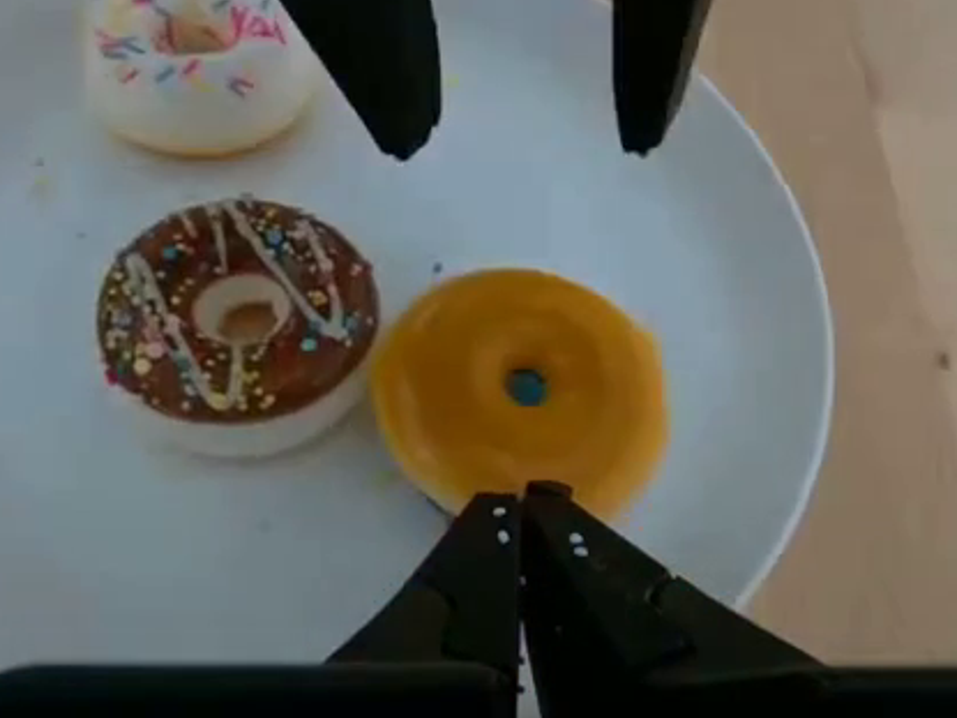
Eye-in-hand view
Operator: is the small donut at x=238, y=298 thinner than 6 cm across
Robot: yes
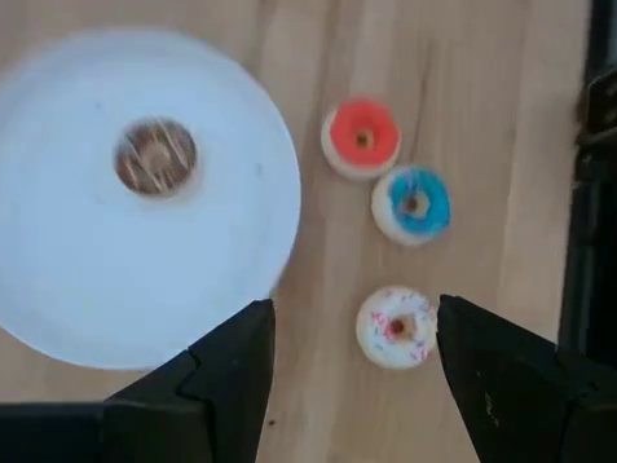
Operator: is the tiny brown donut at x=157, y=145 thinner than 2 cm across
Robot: no
